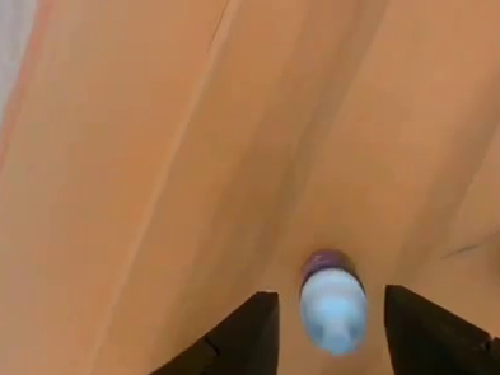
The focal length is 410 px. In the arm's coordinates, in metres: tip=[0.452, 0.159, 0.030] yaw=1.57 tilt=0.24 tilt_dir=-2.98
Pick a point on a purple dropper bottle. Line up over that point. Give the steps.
Purple dropper bottle: pixel (331, 296)
Going straight down, the gripper lands at: (334, 300)
Offset right in the picture ≈ -0.001 m
Offset up in the picture ≈ 0.006 m
Picture right, in the arm's axes = (cos(yaw), sin(yaw)) = (cos(1.57), sin(1.57)) = (0.001, 1.000)
Picture up, in the arm's axes = (-sin(yaw), cos(yaw)) = (-1.000, 0.001)
Move = offset right × picture right + offset up × picture up = -0.001 × (0.001, 1.000) + 0.006 × (-1.000, 0.001) = (-0.006, -0.001) m
New position = tip + move = (0.452, 0.159) + (-0.006, -0.001) = (0.446, 0.158) m
Distance to move = √((-0.006)² + (-0.001)²) = 0.006 m
Lined up before the move (within 0.02 m)? 0.006 < 0.02, so yes
